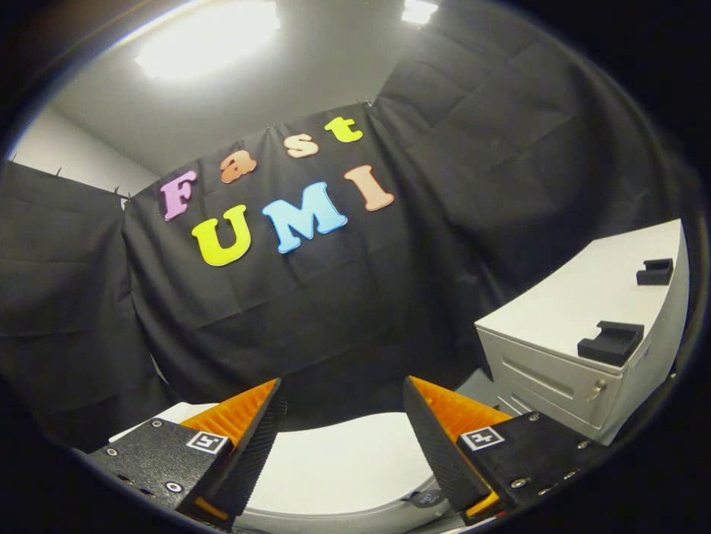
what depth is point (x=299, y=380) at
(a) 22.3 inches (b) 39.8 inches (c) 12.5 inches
(b) 39.8 inches
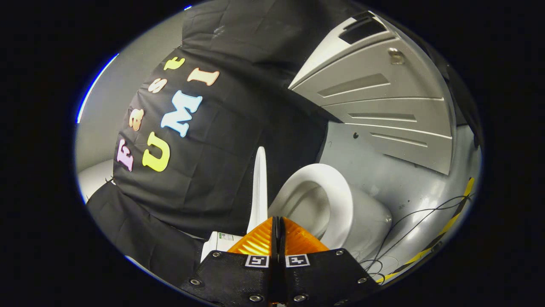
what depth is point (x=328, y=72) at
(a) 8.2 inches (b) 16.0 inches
(a) 8.2 inches
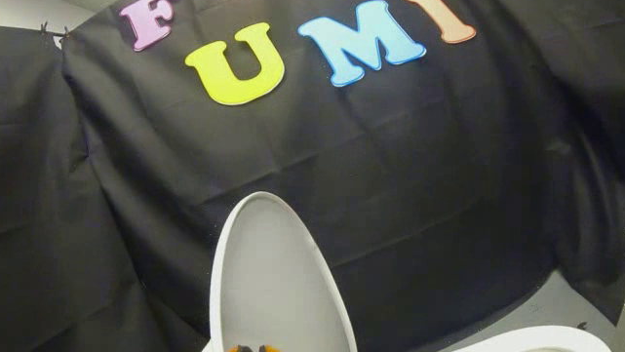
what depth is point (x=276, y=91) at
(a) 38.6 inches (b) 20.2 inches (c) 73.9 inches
(a) 38.6 inches
